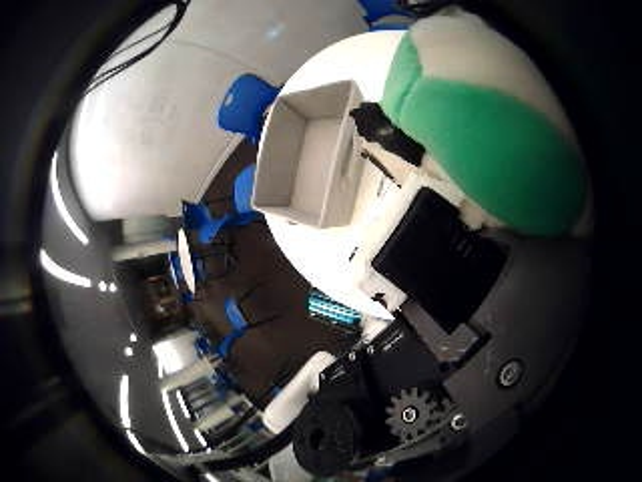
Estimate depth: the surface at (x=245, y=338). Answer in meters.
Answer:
I'd estimate 2.520 meters.
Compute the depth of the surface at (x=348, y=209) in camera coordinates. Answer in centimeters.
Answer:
37.4 centimeters or so.
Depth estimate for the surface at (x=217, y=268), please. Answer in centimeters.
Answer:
Depth: 271.6 centimeters.
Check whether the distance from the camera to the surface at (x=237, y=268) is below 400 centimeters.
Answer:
Yep
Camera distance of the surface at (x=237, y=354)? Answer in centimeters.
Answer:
Roughly 297.1 centimeters.
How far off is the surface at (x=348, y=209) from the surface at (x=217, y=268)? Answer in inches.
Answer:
Just about 128.2 inches.
